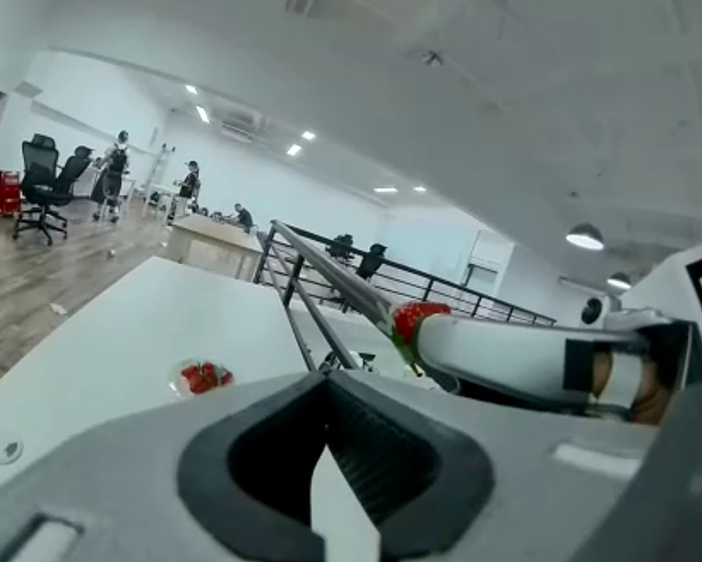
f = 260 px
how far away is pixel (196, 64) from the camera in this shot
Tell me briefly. I'd estimate 1.86 m.
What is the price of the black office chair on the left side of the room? The price of the chair cannot be determined from the photo.
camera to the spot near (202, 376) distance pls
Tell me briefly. It's 0.44 m away.
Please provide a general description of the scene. The photo shows a spacious, white-walled indoor workspace viewed at a tilt, with robotic equipment in the foreground beside a white table. Several people, desks and black office chairs are visible in the background, along with a dark metal railing. The room has a wood-look floor and is illuminated by ceiling lights.
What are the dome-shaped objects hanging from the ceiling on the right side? Pendant lamps.
